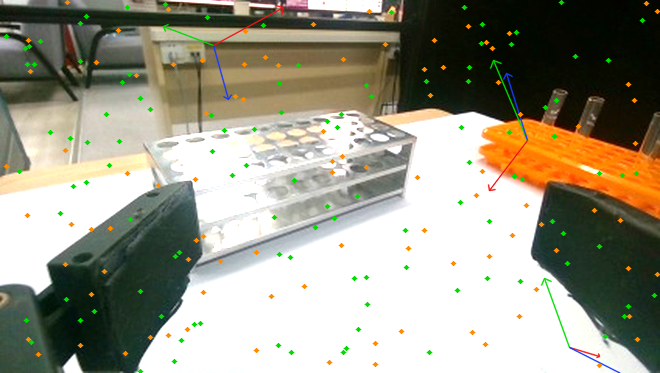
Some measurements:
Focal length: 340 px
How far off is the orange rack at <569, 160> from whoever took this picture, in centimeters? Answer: 39.5 centimeters
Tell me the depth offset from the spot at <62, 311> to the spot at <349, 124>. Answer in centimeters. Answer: 32.1 centimeters
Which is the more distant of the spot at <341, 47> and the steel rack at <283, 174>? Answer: The spot at <341, 47>
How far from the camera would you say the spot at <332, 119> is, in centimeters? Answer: 39.5 centimeters
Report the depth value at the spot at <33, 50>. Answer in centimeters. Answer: 277.7 centimeters
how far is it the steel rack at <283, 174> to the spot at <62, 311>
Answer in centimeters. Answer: 22.1 centimeters
